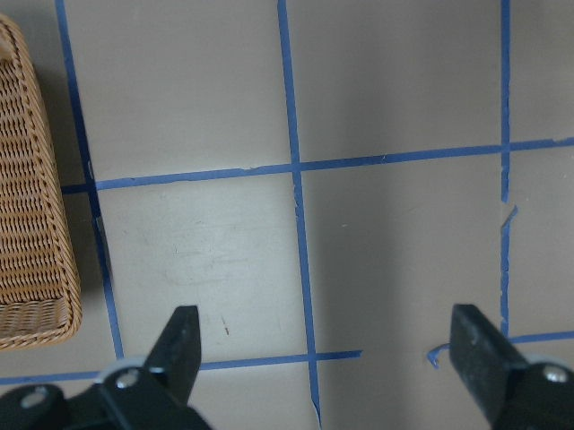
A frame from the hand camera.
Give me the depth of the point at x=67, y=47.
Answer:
That's 46.0cm.
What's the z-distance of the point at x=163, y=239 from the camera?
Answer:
About 50.0cm from the camera.
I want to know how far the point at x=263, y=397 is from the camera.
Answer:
Depth: 53.7cm.
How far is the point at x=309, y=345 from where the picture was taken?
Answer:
Around 52.4cm.
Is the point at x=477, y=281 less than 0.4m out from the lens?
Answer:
Nope.
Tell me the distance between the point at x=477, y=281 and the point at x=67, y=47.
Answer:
My estimate is 54.4cm.
